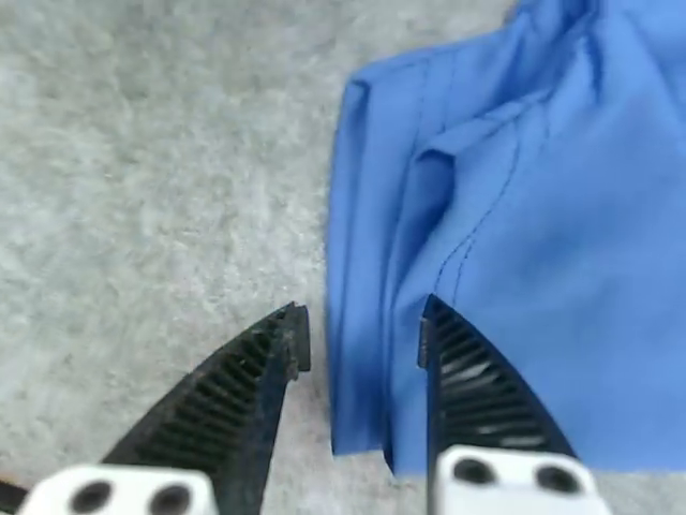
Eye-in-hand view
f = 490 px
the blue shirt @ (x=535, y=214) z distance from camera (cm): 11.5
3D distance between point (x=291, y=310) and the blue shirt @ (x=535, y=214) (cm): 6.3
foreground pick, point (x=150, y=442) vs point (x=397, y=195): point (x=150, y=442)
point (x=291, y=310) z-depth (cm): 12.3
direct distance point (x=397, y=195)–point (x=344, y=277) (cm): 2.5
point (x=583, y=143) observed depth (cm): 10.8
